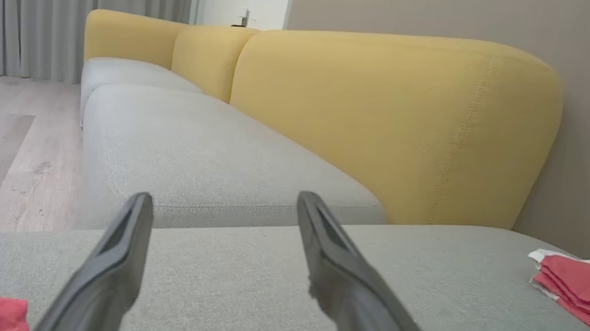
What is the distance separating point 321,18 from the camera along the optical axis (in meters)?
1.651

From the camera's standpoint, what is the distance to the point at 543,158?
0.863 meters

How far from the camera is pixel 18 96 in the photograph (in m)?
2.151

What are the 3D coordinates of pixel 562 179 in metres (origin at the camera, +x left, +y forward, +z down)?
(-0.561, 0.872, 0.032)

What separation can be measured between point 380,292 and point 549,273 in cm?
45.9

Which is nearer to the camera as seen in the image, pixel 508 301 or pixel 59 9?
pixel 508 301

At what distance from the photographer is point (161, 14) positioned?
3252 mm

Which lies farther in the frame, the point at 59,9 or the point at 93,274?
the point at 59,9

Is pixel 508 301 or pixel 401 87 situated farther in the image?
pixel 401 87

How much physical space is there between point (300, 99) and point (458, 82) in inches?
19.68

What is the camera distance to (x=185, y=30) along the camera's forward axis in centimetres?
233.3

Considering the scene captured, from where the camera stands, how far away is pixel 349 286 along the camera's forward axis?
0.082m

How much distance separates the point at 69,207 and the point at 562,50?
133.4cm

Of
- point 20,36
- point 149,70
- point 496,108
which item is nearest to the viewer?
point 496,108

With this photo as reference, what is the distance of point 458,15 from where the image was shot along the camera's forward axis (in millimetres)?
1101

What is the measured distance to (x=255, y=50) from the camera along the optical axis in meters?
1.472

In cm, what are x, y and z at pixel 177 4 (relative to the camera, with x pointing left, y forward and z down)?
(109.9, 330.8, -152.8)

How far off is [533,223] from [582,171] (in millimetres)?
145

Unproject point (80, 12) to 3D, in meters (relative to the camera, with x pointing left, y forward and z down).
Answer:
(1.847, 2.889, -1.344)

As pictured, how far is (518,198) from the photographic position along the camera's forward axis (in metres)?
0.874

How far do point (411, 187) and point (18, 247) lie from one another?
27.67 inches

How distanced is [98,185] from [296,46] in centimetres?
85.1

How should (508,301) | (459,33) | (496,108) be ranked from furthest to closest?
(459,33) > (496,108) > (508,301)
